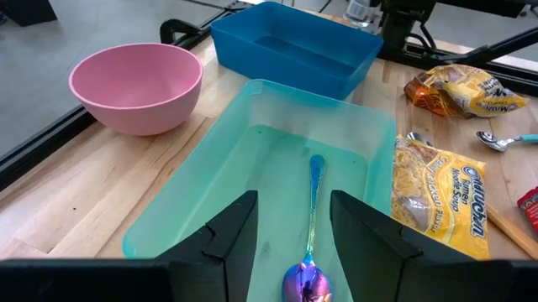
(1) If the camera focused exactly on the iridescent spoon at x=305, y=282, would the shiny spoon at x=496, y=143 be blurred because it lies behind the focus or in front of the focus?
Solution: behind the focus
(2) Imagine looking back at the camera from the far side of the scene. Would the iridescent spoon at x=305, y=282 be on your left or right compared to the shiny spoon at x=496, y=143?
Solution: right
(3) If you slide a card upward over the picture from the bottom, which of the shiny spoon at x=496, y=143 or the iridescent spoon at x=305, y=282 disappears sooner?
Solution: the iridescent spoon
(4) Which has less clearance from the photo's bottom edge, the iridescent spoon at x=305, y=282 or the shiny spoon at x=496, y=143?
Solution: the iridescent spoon
